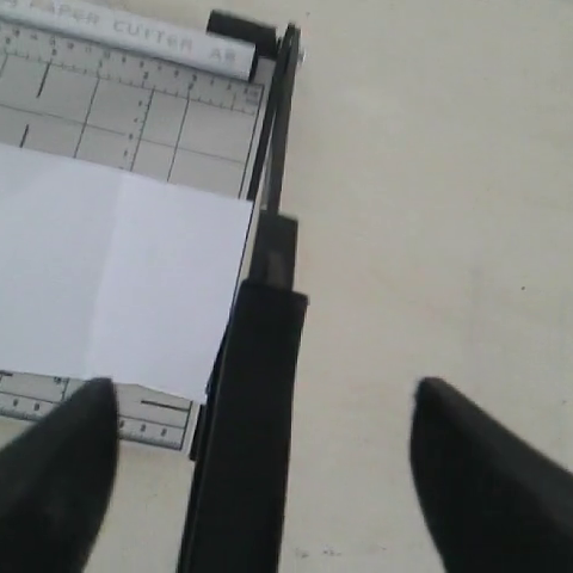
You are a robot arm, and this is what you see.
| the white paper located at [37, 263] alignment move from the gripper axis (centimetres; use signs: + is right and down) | [-11.2, 2.9] |
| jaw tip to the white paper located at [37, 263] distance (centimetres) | 20.9 |
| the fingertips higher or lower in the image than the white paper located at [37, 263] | lower |
